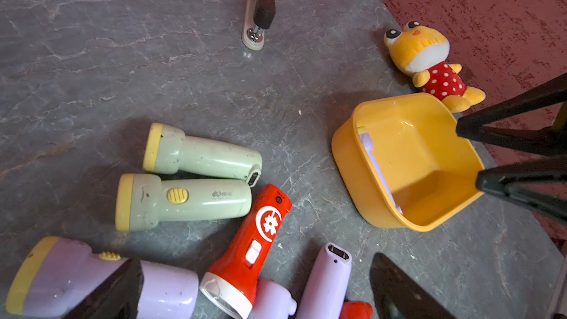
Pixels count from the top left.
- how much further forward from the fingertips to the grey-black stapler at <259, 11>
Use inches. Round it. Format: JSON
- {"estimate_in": 12}
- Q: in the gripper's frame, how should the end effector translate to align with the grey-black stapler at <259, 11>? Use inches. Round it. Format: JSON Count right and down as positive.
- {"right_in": 0, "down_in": -3}
